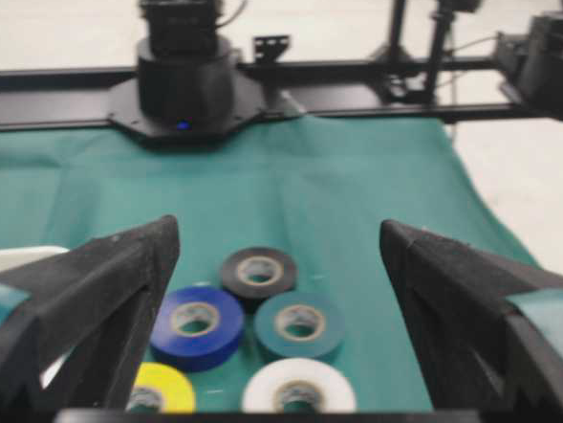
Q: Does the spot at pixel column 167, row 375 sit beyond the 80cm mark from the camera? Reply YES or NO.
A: NO
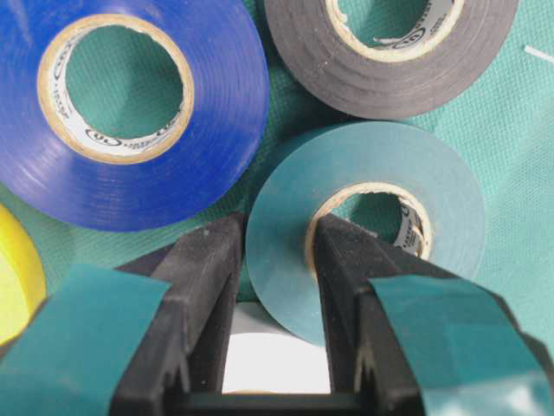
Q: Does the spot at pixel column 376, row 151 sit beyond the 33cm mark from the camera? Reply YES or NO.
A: NO
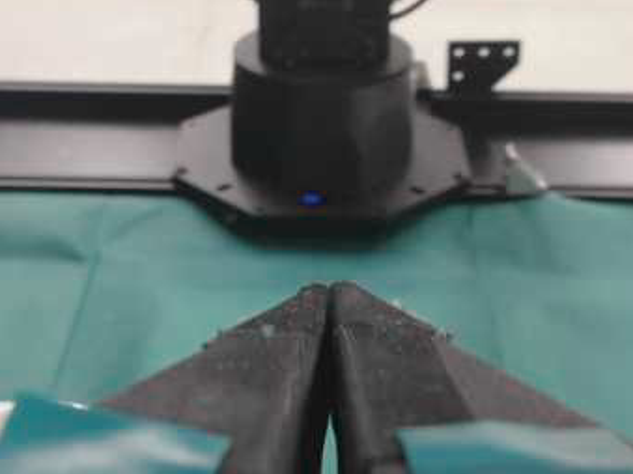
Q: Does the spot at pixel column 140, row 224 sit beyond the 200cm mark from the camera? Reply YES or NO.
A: NO
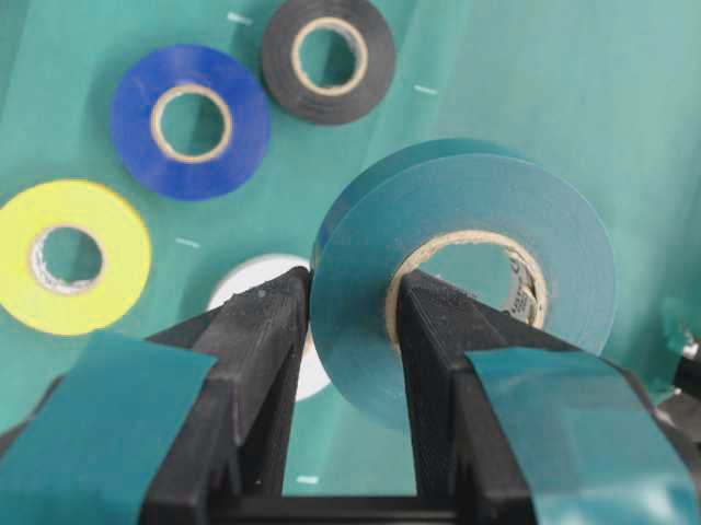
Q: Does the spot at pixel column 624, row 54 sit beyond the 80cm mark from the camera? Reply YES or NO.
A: NO
